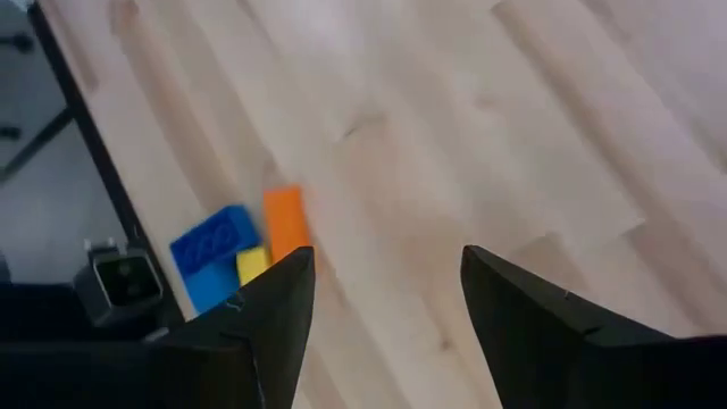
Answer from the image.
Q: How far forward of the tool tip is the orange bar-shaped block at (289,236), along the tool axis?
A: 13.9 cm
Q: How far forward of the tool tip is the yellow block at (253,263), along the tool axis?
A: 13.8 cm
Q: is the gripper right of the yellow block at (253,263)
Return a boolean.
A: True
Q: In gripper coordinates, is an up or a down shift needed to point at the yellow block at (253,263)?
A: Down
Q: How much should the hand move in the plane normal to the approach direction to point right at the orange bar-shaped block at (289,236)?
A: Left 6.2 cm, down 5.8 cm
